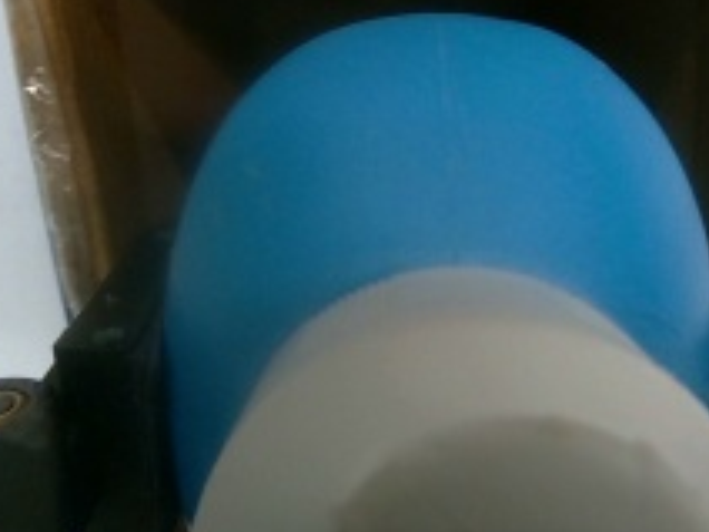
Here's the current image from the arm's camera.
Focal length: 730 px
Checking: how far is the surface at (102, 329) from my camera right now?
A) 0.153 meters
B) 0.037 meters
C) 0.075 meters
C
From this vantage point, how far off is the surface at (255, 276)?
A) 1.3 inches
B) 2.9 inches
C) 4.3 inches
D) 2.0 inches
B
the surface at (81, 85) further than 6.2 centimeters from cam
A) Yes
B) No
A
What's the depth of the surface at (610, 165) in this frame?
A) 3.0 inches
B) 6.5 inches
A
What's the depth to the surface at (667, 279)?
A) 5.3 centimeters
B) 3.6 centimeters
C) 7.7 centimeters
C
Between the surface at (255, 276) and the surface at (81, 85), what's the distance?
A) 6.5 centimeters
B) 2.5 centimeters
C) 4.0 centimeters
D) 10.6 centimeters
C
